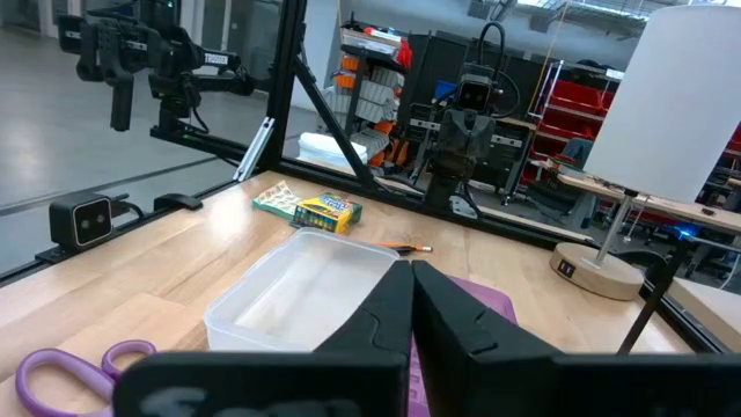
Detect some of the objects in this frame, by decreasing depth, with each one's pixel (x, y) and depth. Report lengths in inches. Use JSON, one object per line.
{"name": "red storage bin", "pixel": [560, 125], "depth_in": 144.5}
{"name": "red storage bin", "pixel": [567, 95], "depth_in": 137.9}
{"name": "yellow crayon box", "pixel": [329, 212], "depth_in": 22.7}
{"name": "white lamp", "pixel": [675, 109], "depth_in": 19.5}
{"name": "clear plastic container", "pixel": [302, 291], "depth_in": 16.2}
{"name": "black square camera", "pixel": [78, 221], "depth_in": 14.5}
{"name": "purple scissors", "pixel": [101, 380], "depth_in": 9.9}

